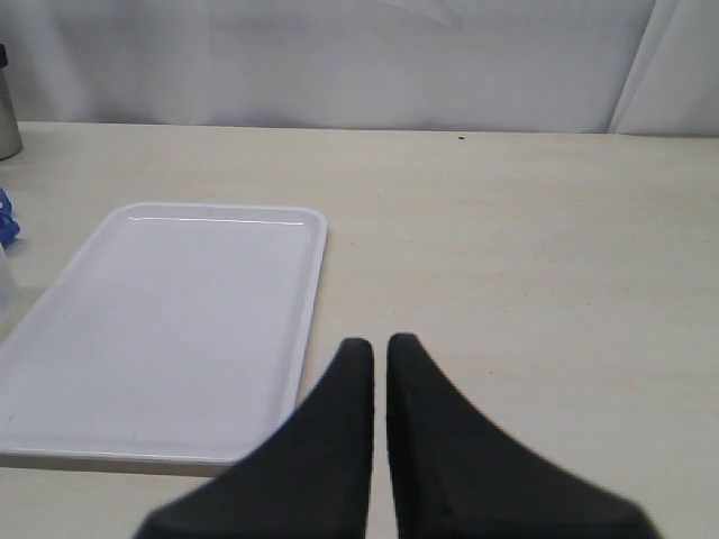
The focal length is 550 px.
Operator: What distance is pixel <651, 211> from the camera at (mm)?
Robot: ~515 mm
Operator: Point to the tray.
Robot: <170, 316>
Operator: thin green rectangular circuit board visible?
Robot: no
